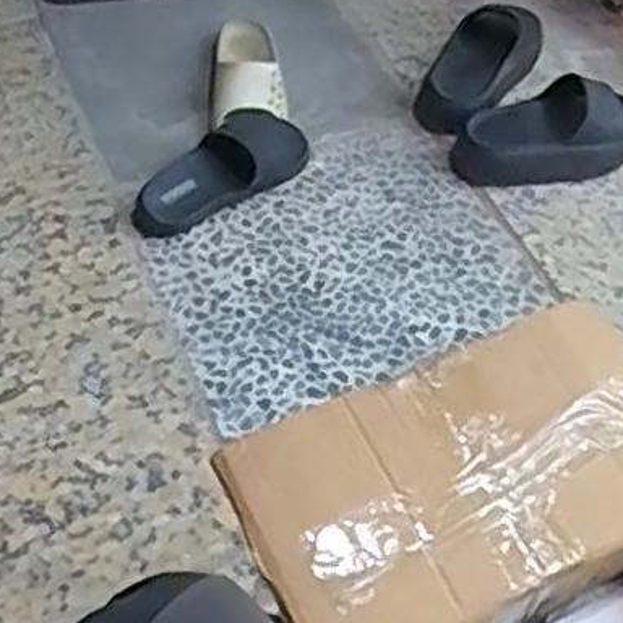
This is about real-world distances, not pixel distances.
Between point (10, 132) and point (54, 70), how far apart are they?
0.129 metres

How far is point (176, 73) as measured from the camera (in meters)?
1.318

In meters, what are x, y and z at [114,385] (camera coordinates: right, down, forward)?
(-0.206, 0.077, 1.053)

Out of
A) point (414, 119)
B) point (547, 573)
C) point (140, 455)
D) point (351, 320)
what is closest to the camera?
point (547, 573)

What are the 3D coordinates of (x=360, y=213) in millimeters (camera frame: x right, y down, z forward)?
(59, -118, 1216)

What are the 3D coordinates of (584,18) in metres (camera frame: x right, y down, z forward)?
(0.378, -0.406, 1.417)

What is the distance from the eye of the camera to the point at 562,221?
120.6cm

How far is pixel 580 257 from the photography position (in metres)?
1.179

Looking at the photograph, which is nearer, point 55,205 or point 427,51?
point 55,205

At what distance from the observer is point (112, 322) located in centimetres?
109.6

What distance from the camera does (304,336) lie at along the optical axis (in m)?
1.102

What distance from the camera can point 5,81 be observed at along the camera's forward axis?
1325 millimetres

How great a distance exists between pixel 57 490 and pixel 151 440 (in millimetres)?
105

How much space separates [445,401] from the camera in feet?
2.089

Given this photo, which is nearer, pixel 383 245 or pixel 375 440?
pixel 375 440

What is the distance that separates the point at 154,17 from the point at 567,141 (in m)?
0.588

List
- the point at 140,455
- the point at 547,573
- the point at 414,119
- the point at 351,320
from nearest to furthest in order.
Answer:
the point at 547,573 → the point at 140,455 → the point at 351,320 → the point at 414,119

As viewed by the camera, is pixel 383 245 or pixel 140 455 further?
pixel 383 245

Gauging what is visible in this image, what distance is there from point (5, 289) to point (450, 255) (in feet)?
1.663

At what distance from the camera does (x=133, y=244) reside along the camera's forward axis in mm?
1166

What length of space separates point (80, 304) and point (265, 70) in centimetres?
39.0

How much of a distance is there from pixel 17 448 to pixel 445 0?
2.884 ft

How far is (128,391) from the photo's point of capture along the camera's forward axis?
105.0 centimetres
